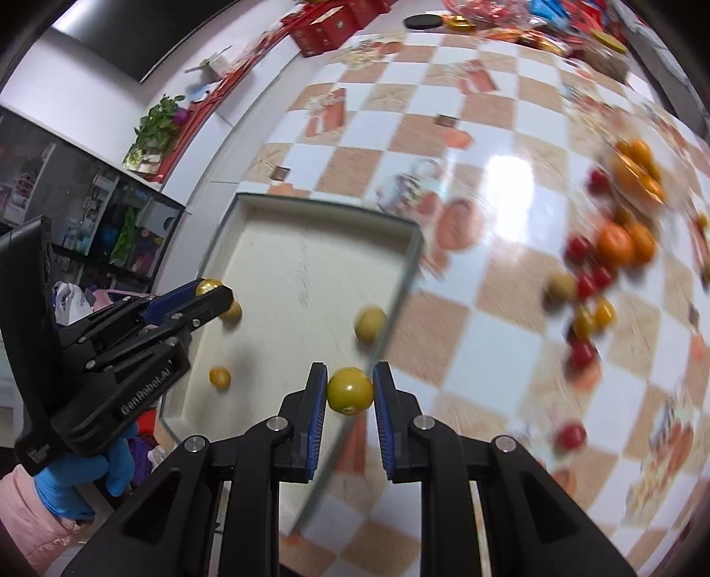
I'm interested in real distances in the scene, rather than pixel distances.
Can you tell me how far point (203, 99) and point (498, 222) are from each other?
1.766 meters

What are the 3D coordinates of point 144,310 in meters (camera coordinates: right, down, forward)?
(-0.142, 0.005, 0.152)

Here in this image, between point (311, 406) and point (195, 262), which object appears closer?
point (311, 406)

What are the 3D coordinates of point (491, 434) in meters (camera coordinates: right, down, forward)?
(0.107, 0.098, 0.167)

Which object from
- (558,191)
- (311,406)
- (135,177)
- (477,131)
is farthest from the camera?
(135,177)

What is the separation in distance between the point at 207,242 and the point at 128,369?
1306mm

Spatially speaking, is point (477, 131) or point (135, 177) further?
point (135, 177)

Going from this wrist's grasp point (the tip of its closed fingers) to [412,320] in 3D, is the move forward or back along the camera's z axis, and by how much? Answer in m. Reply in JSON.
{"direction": "forward", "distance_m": 0.080}

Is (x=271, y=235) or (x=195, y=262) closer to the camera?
(x=271, y=235)

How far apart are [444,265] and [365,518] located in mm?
229

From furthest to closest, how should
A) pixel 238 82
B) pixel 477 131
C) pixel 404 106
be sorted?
1. pixel 238 82
2. pixel 404 106
3. pixel 477 131

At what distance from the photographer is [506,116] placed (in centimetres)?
20.9

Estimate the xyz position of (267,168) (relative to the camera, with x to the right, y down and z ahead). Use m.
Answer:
(-0.104, -0.172, 0.308)

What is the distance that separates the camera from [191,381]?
283 millimetres

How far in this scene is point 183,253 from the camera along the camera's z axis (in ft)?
4.156

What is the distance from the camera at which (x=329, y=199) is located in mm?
265

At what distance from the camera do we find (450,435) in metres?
0.069

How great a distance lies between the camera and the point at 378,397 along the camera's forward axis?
0.321 ft

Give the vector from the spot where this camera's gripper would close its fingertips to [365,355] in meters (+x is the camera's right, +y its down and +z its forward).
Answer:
(0.013, 0.005, 0.085)

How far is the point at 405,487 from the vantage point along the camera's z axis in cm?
18.0

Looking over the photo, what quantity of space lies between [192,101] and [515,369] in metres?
1.943

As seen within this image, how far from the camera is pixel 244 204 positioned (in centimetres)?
28.2

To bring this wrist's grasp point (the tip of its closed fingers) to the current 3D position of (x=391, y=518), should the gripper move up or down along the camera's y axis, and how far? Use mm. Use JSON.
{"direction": "down", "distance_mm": 146}

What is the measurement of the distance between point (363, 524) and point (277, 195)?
0.319 metres

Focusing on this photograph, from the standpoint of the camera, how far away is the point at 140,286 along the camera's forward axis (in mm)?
1206

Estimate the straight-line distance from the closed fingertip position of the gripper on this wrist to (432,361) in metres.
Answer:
0.093

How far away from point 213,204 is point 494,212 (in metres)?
1.425
